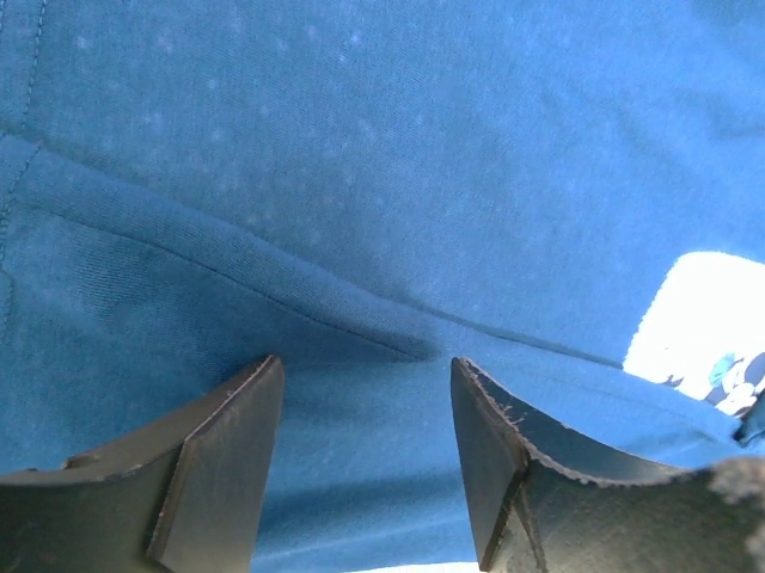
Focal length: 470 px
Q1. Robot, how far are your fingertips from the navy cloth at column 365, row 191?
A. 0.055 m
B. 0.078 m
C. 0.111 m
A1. A. 0.055 m

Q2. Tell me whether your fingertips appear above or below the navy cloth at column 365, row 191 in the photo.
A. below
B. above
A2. A. below

